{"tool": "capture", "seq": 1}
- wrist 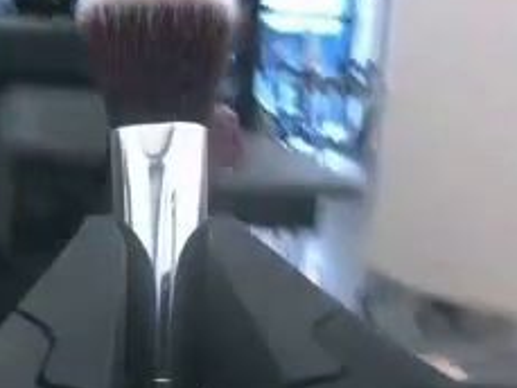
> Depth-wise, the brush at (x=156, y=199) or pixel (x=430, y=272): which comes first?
The brush at (x=156, y=199) sits closer.
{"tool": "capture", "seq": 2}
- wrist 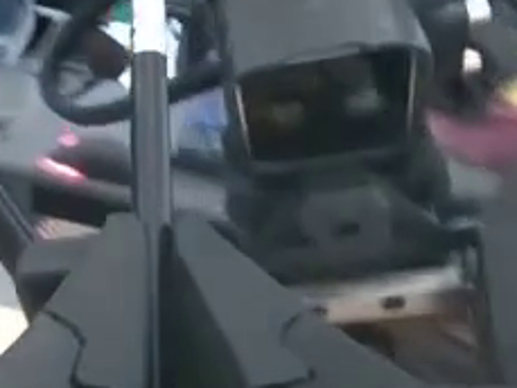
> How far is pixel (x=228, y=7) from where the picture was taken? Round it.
Its depth is about 21cm.
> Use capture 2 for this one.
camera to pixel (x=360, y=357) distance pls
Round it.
Pixel (x=360, y=357) sits about 7cm away.
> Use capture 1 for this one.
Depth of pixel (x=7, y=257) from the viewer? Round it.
It's roughly 24cm from the lens.
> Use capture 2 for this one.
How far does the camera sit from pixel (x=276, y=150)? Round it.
It's roughly 21cm from the lens.
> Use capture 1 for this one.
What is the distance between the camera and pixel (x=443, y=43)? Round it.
It's about 41cm away.
